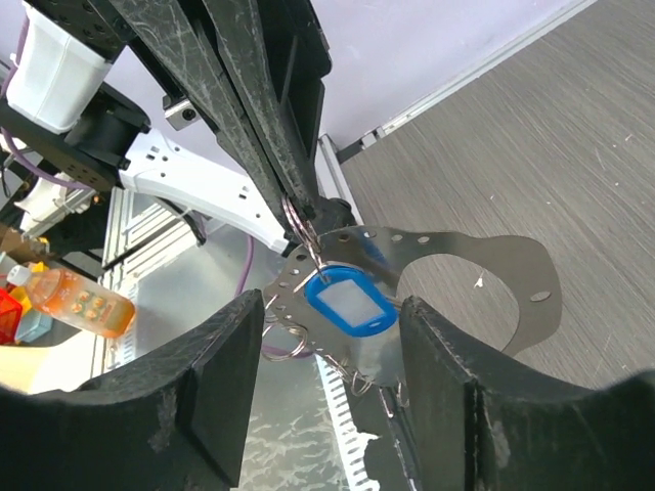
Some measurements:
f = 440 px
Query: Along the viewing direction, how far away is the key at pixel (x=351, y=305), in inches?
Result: Looks like 6.0 inches.
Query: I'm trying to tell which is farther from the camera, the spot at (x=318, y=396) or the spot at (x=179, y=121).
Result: The spot at (x=318, y=396) sits farther back.
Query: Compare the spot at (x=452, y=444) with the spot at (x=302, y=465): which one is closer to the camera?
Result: Going with the spot at (x=452, y=444).
